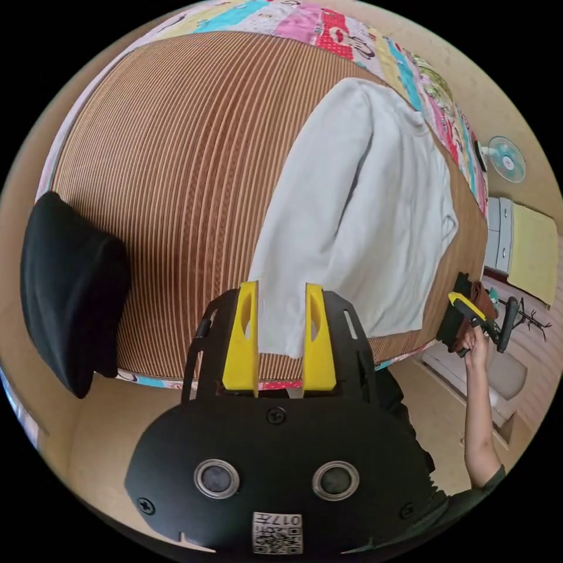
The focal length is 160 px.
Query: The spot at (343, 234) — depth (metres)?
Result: 0.214 m
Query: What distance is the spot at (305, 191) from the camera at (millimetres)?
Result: 186 mm
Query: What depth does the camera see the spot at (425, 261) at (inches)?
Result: 12.0 in
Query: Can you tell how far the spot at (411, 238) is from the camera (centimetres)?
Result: 26.8 cm
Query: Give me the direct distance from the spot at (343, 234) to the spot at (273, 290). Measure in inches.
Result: 4.9 in
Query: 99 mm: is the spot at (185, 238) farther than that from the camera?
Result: yes
